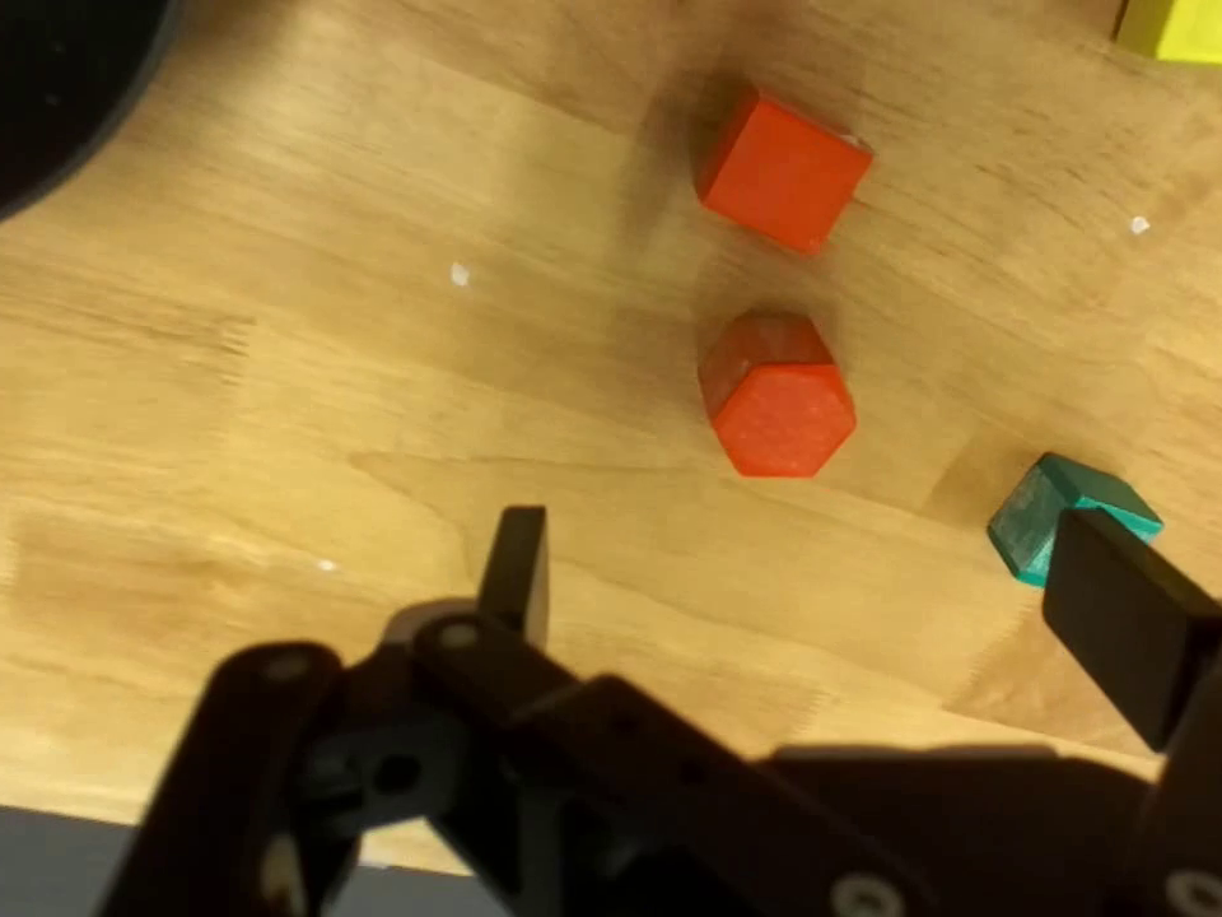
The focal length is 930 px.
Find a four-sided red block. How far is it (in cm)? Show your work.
Pixel: (791, 175)
Edge pixels: (719, 142), (844, 208)
Span in the image = √((844 − 719)² + (208 − 142)²) = 141 px
Actual span ≈ 3.4 cm
Distance from the camera = focal length × actual span ÷ span in the image = 930 × 3.4 ÷ 141 = 22.4 cm
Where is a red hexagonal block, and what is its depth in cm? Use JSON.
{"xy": [782, 409], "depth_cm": 23.7}
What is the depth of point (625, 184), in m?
0.233
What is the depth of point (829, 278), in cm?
25.1
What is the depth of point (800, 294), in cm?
25.3
